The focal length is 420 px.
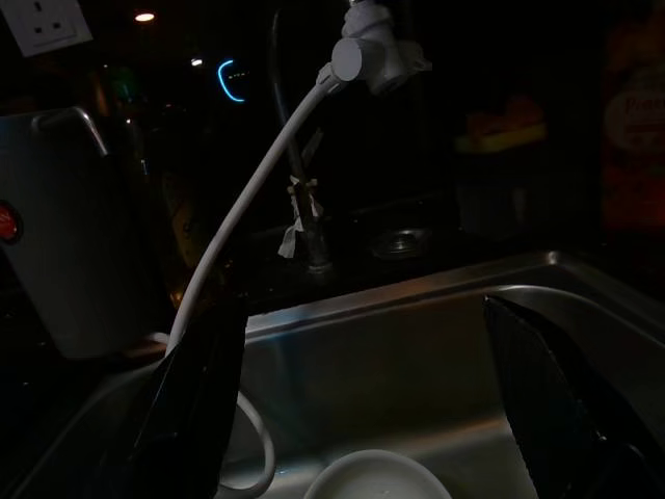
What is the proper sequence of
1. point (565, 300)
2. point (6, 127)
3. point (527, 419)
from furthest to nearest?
point (565, 300)
point (6, 127)
point (527, 419)

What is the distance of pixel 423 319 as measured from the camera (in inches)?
17.74

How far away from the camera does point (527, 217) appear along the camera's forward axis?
47.7 cm

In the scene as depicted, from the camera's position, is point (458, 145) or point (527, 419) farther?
point (458, 145)

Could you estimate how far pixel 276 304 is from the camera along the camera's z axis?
0.476 metres

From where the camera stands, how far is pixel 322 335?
45.3cm

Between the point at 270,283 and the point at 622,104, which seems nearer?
the point at 622,104

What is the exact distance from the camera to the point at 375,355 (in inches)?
18.01

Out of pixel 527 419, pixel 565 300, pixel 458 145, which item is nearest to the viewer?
pixel 527 419

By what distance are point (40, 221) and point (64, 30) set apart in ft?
0.754

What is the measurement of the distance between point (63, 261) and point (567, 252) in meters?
0.507

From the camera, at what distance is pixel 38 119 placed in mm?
353

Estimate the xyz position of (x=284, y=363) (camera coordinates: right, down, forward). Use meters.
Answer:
(-0.053, 0.129, 0.456)

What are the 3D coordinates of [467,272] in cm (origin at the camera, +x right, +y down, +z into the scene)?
(14.8, 3.2, 46.4)

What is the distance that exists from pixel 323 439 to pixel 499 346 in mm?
426

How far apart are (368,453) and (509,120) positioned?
1.230 feet

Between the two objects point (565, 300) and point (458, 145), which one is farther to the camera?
point (458, 145)

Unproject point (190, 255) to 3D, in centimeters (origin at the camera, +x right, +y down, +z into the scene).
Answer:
(-16.0, 1.3, 47.0)

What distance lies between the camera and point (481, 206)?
0.487 meters

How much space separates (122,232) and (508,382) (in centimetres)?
41.7

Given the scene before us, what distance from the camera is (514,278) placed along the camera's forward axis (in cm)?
45.4

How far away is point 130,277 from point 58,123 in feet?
0.522

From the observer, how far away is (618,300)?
1.211 ft
